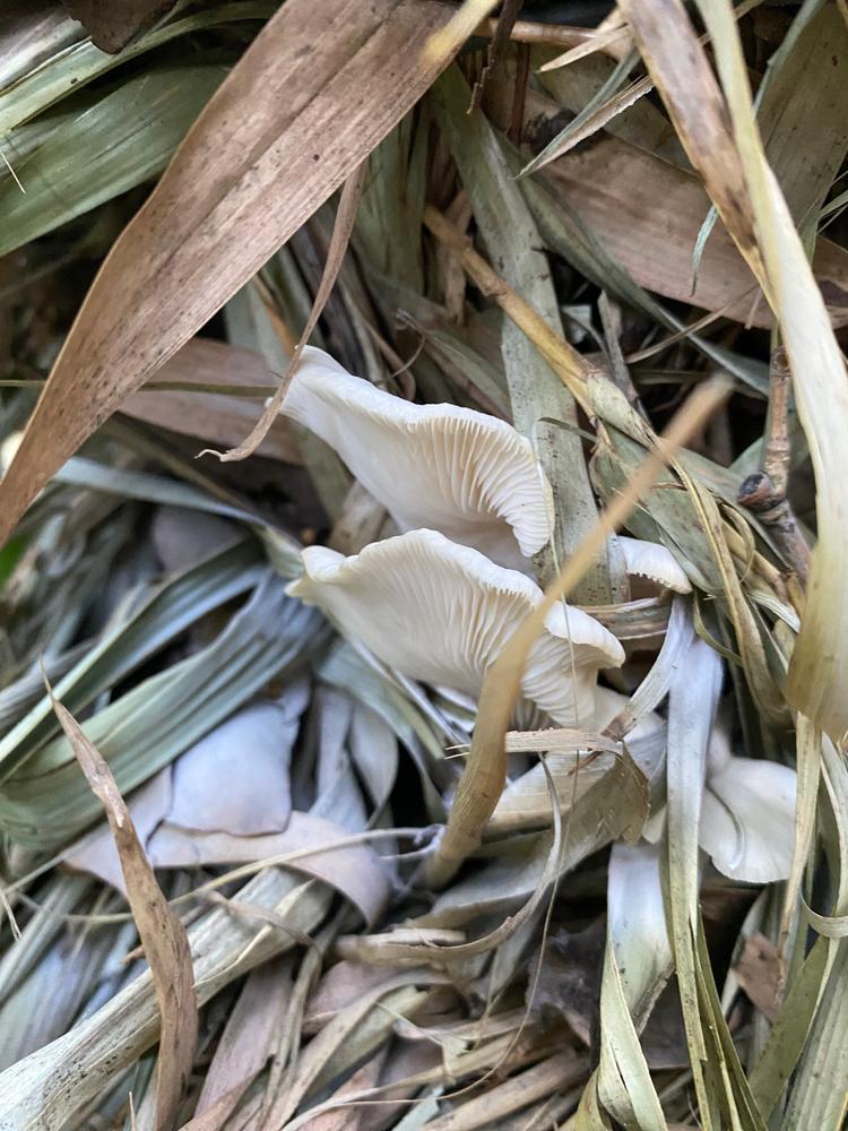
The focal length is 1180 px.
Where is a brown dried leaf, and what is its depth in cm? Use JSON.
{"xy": [314, 313], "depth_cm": 19.7}
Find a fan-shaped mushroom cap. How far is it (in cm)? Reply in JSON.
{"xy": [455, 619], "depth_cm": 20.9}
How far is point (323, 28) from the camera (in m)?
0.19
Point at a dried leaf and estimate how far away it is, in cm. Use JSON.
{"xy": [293, 844], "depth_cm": 24.1}
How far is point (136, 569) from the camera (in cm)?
28.3
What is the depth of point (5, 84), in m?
0.21
